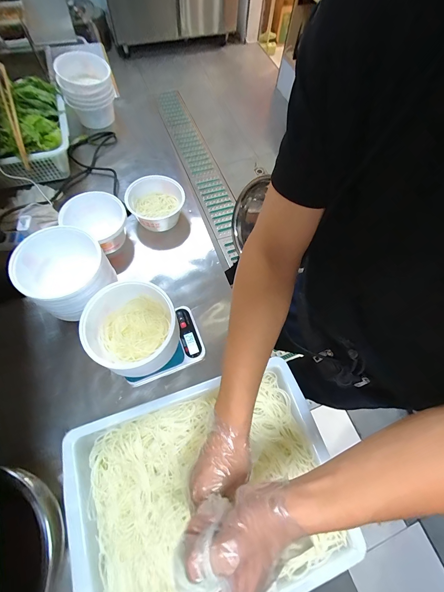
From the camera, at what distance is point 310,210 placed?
0.288 m

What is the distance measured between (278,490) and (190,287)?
504mm

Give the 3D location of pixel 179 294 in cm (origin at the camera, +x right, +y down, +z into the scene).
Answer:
(-11.3, -0.3, 69.2)

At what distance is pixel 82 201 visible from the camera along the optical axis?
68.9cm

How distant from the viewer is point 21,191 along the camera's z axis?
2.549 feet

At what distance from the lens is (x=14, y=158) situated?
0.702 metres

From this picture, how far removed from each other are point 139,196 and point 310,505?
0.795 m

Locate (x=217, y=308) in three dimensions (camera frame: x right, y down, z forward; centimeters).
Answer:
(-1.2, 3.6, 75.2)

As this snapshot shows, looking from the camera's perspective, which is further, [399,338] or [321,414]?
[321,414]

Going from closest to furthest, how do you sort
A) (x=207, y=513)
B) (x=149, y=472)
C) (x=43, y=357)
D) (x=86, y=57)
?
1. (x=207, y=513)
2. (x=149, y=472)
3. (x=43, y=357)
4. (x=86, y=57)

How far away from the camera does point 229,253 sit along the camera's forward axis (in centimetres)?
164.2

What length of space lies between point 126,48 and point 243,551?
2.445m

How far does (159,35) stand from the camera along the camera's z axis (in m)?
1.931

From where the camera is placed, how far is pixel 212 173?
1849 millimetres

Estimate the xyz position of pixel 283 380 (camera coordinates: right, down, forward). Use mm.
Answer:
(123, 169, 524)

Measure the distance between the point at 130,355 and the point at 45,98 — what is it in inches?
30.65

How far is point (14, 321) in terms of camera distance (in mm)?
697

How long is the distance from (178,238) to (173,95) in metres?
1.672

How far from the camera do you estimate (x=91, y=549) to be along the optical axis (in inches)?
16.35

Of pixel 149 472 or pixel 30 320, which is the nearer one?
pixel 149 472

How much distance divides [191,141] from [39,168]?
4.672 feet

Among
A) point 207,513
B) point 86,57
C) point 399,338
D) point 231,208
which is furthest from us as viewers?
point 231,208

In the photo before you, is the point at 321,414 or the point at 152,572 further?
the point at 321,414
